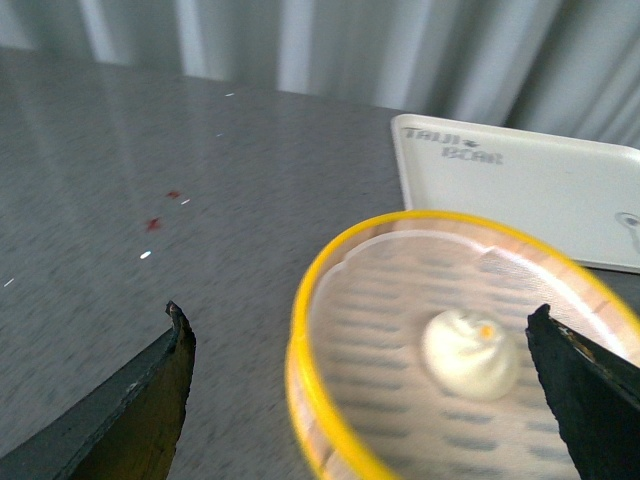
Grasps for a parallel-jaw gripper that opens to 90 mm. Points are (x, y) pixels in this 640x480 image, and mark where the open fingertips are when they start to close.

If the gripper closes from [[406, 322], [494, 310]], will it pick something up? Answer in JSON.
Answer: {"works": false, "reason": "slips"}

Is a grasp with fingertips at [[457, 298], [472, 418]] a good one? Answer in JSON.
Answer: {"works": true}

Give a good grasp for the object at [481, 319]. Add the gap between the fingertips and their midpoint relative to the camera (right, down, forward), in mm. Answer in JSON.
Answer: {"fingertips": [[416, 362], [515, 347]], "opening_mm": 74, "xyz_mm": [96, 71, 258]}

